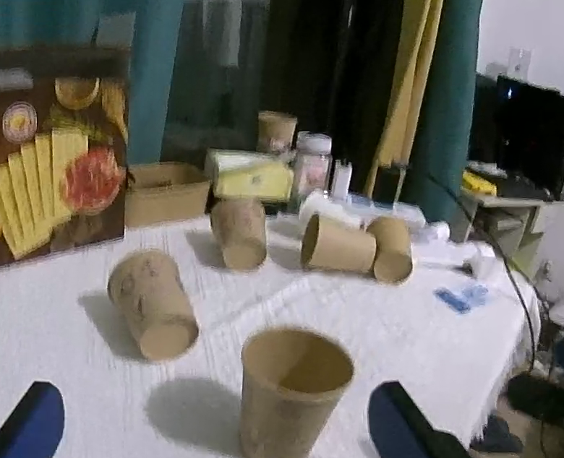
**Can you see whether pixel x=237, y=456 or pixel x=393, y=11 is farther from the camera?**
pixel x=393, y=11

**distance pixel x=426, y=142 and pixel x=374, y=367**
98.5 centimeters

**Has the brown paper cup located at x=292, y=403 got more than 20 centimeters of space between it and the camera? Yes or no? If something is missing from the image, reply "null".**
yes

